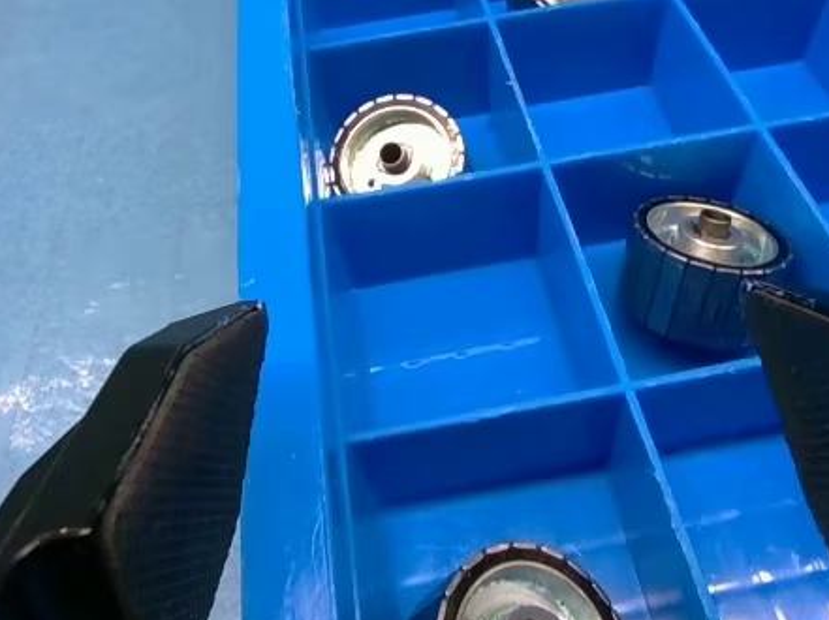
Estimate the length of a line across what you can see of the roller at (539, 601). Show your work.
Physical size ≈ 2.8 cm
Edges: (442, 601), (608, 601)
Size in pixels = 608 - 442 = 166 px
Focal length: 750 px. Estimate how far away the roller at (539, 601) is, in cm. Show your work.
Distance = focal length * physical size / size in pixels = 750 * 2.8 / 166 = 12.7 cm
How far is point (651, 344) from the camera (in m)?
0.183
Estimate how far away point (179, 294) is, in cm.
20.4
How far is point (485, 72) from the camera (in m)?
0.221
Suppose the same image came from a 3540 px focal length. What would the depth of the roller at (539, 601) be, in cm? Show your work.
Distance = focal length * physical size / size in pixels = 3540 * 2.8 / 166 = 59.7 cm
